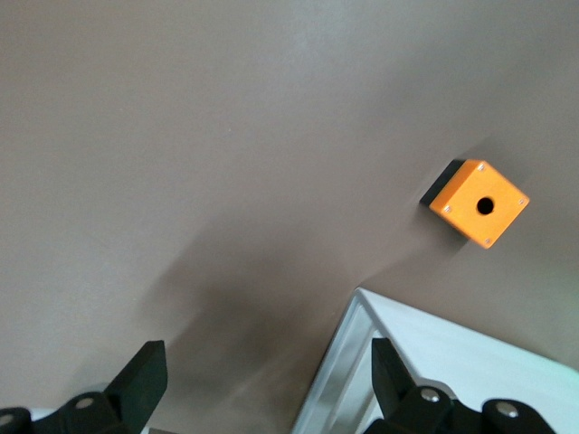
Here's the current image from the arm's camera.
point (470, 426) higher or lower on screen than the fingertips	Lower.
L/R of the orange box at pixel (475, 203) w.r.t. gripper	Right.
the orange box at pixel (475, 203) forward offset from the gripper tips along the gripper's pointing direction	23.6 cm.
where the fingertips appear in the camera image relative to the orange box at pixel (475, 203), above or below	Below.
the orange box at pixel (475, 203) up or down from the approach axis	Up.
